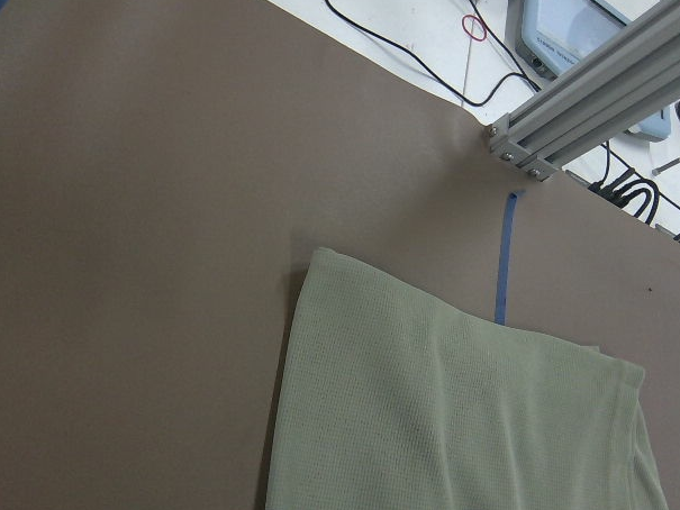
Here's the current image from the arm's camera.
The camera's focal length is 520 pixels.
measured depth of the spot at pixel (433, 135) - 45 cm
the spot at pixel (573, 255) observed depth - 48 cm
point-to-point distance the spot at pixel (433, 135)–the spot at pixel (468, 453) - 25 cm
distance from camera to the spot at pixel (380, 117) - 43 cm
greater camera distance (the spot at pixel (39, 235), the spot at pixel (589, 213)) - The spot at pixel (589, 213)
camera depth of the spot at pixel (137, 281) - 29 cm
